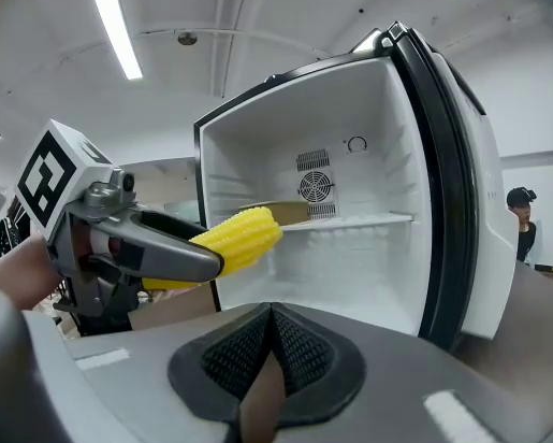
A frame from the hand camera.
depth at pixel (175,148):
279.8 centimeters.
can see the fridge:
Yes.
corn pixel:
(238,240)
